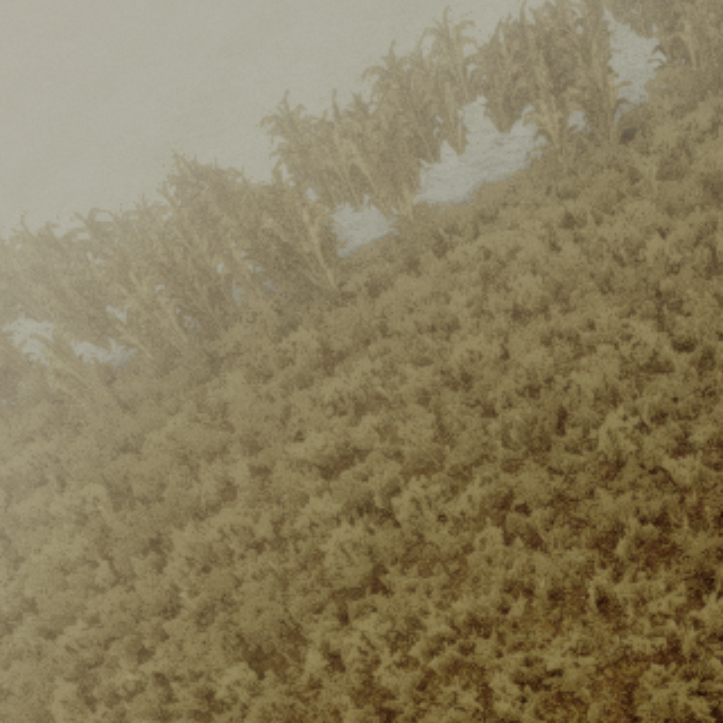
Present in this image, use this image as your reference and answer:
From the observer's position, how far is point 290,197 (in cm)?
1153

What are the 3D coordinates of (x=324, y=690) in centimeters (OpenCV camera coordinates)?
(-41, 353, 732)

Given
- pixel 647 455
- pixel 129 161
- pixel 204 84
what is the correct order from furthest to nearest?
pixel 204 84 > pixel 129 161 > pixel 647 455

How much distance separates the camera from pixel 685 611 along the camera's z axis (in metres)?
6.75

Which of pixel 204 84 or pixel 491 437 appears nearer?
pixel 491 437

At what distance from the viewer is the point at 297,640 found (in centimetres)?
832

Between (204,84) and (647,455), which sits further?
(204,84)

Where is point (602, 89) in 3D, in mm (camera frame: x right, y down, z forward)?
(3824, -4134, 11995)

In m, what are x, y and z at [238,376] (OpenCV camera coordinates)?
(-1.86, 0.32, 11.64)

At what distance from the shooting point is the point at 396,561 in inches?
337

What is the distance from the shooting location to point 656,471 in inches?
316

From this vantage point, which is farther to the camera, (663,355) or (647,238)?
(647,238)

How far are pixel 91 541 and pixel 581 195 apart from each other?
882 centimetres

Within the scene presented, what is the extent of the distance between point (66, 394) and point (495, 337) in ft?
23.5

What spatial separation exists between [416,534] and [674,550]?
10.0ft

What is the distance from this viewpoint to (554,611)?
24.0 feet

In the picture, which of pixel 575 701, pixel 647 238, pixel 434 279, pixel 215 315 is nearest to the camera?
pixel 575 701

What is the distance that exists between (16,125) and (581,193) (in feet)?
73.3

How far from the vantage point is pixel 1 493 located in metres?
11.6

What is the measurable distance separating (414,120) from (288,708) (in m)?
10.5

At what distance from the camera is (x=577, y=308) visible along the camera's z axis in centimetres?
1007

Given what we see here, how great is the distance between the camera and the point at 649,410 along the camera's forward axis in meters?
8.51

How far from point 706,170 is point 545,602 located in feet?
22.8
